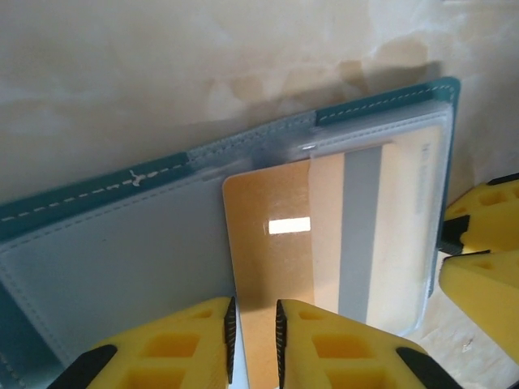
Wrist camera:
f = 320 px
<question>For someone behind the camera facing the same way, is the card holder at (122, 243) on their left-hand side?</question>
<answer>Yes</answer>
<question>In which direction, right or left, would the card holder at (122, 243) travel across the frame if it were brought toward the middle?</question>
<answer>Right</answer>
